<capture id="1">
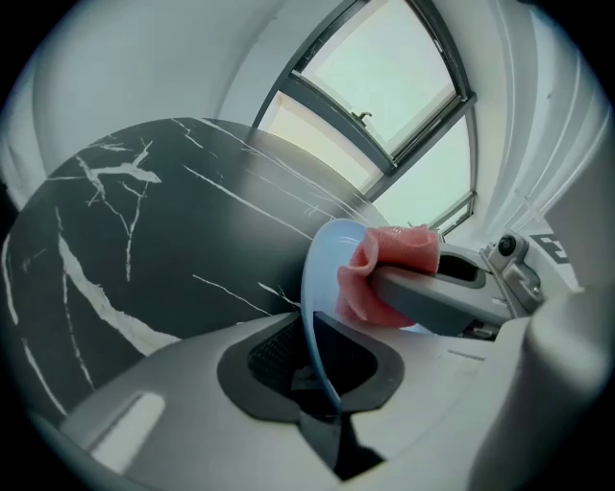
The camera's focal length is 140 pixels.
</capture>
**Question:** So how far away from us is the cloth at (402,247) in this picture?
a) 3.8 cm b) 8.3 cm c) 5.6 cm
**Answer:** b

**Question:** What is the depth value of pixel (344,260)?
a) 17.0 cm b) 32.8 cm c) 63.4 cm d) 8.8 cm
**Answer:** a

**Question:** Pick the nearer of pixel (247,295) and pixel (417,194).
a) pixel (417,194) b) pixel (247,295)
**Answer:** b

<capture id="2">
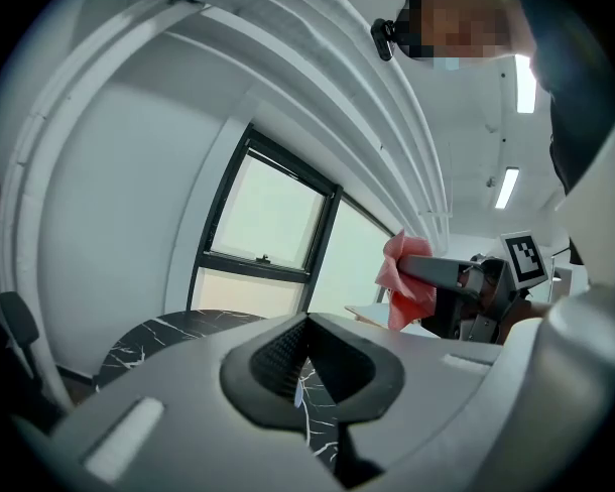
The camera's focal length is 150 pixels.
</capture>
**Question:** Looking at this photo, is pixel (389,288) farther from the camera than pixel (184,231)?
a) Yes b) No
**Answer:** b

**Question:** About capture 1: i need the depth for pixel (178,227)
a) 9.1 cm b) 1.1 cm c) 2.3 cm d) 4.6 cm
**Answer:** a

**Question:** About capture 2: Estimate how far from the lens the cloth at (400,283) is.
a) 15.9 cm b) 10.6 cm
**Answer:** a

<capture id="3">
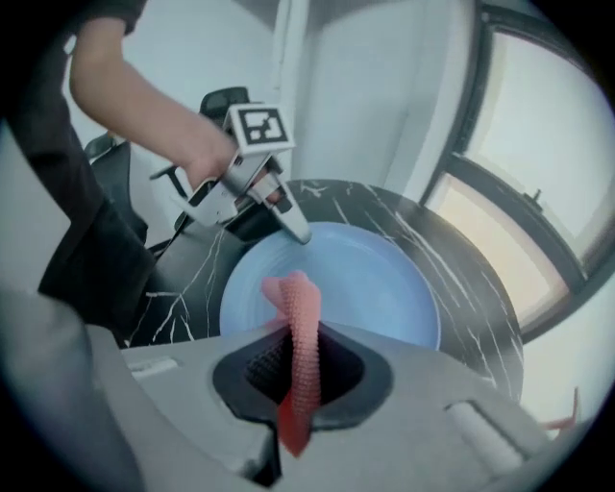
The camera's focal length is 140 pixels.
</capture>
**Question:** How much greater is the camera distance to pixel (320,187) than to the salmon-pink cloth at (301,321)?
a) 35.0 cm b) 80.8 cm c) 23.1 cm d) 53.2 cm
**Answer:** a

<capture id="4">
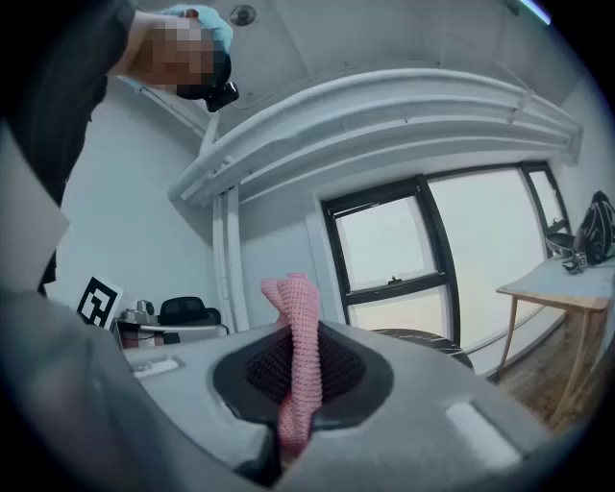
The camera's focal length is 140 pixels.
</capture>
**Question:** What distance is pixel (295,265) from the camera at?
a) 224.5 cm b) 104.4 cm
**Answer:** b

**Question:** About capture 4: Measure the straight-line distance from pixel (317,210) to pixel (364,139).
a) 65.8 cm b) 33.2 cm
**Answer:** a

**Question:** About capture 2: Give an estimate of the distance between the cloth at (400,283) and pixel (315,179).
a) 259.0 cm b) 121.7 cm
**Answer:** b

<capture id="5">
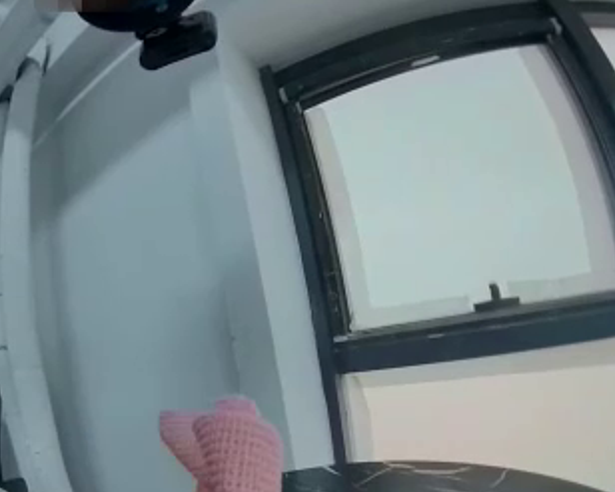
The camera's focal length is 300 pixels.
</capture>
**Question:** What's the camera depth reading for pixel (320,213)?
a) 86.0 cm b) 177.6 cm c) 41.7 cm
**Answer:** a

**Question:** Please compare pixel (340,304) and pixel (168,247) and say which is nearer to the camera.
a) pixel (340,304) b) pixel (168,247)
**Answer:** b

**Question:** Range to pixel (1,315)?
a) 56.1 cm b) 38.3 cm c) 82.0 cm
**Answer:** a

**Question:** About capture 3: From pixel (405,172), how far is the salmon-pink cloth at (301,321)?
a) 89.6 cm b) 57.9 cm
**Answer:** b

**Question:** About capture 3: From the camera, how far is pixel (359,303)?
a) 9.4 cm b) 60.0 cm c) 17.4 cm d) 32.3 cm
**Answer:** c

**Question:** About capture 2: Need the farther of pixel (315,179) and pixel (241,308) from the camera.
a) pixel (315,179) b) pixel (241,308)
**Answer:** a

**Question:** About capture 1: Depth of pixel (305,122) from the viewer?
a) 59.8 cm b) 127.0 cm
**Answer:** a

